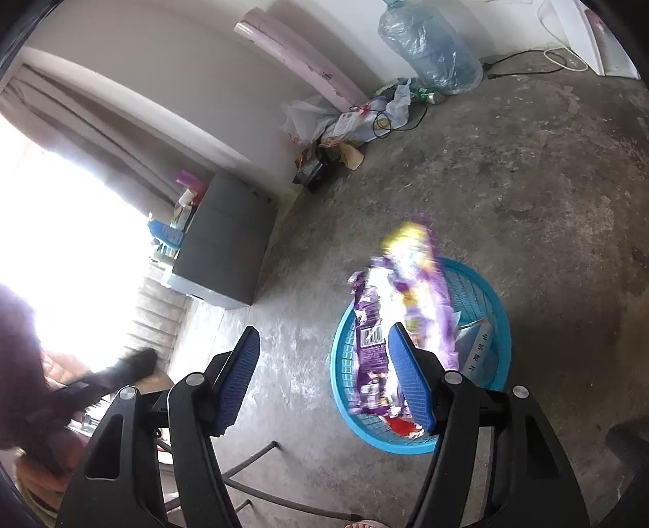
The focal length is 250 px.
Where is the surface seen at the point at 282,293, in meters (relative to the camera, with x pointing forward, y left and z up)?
(0.954, 0.153, -0.097)

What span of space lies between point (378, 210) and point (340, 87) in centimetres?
70.4

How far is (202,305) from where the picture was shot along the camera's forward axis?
1.775 m

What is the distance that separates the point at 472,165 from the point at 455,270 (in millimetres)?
447

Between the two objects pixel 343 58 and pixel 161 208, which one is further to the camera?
pixel 161 208

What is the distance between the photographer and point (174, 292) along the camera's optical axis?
2147 millimetres

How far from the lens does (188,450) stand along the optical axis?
0.146 feet

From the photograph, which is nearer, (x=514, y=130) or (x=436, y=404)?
(x=436, y=404)

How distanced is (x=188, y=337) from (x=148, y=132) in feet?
5.098

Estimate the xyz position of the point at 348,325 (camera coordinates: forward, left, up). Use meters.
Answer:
(0.371, -0.040, -0.086)

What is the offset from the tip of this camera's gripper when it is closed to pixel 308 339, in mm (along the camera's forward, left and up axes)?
(612, 43, -179)

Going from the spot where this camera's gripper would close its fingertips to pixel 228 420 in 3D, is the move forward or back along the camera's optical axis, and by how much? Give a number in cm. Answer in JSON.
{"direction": "back", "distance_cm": 5.8}

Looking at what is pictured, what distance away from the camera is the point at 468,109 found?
0.599 meters

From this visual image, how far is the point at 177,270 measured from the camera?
910 millimetres

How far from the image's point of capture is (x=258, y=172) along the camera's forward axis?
115.6 cm

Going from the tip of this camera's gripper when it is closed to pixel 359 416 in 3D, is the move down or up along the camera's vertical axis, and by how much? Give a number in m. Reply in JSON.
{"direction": "down", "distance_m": 0.166}

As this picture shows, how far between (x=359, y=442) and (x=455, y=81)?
1163mm

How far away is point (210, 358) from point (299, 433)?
0.888 meters

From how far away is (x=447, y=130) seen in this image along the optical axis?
64.3 centimetres

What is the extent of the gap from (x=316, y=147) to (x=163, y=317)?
7.041 feet

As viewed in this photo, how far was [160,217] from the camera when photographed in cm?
119.5

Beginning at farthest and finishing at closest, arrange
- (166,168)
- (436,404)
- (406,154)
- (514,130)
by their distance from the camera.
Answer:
1. (166,168)
2. (406,154)
3. (514,130)
4. (436,404)

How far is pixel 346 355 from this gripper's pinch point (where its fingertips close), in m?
0.254

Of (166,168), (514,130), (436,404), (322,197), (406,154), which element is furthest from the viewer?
(166,168)

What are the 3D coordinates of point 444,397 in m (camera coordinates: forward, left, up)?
(0.069, -0.041, -0.043)

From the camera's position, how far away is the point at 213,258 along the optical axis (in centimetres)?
104.0

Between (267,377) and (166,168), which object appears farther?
(166,168)
